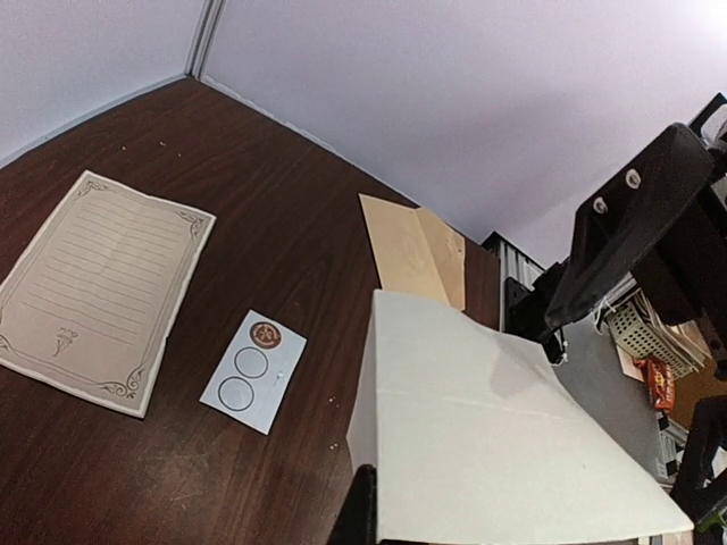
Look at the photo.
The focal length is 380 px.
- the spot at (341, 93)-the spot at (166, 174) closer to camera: the spot at (166, 174)
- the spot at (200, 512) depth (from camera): 9.5 in
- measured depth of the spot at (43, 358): 9.4 in
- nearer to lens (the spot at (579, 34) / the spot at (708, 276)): the spot at (708, 276)
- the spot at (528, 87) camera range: 21.5 in
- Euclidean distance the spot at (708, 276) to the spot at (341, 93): 25.7 in
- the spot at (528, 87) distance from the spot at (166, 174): 22.4 in
